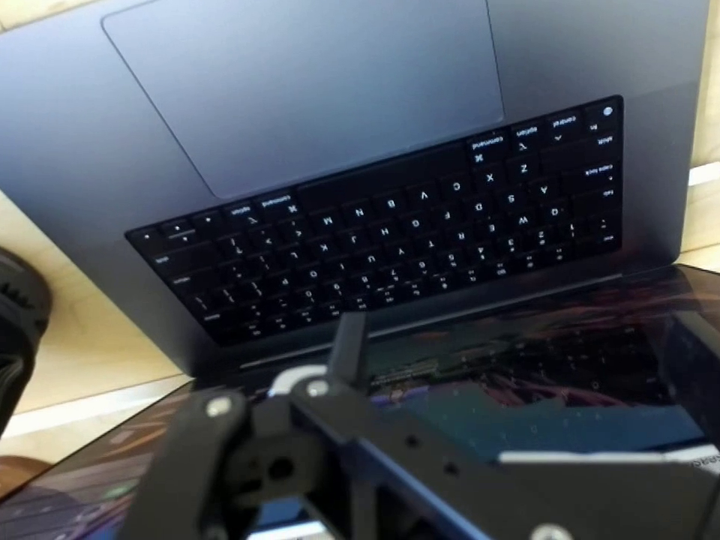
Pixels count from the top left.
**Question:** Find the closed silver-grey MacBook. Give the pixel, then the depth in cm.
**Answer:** I don't see any closed silver-grey MacBook in this image.

**Question:** How far off is the spot at (352, 333) from whoever took this picture? I need it in cm. Tell me briefly.
**Answer:** Depth: 14.3 cm.

**Question:** Which is closer to where the photo was taken from, the spot at (84, 355) or the MacBook at (317, 90)? Tell me briefly.
**Answer:** I'd say the MacBook at (317, 90).

